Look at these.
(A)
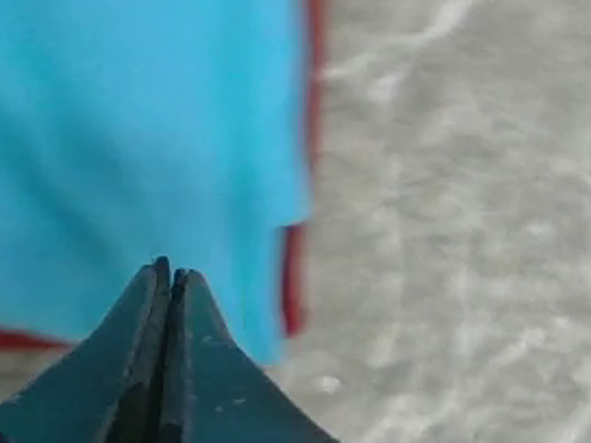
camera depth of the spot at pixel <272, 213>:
293 mm
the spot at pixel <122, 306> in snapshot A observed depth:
120 mm
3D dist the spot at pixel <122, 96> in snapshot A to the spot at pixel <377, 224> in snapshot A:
124 mm
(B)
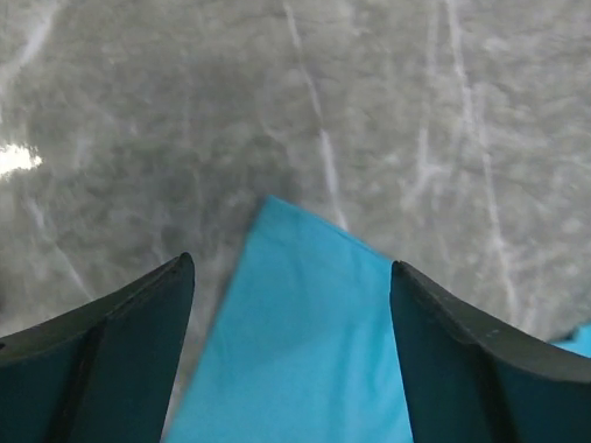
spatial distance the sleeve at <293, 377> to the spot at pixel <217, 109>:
139 mm
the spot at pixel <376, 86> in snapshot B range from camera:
236 mm
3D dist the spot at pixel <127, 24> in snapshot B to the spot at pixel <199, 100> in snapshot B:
41 mm
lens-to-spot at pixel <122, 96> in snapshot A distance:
266 mm
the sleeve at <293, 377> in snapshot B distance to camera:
237 mm
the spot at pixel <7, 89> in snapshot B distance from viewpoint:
169 mm
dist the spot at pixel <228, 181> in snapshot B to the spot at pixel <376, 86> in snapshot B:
92 mm
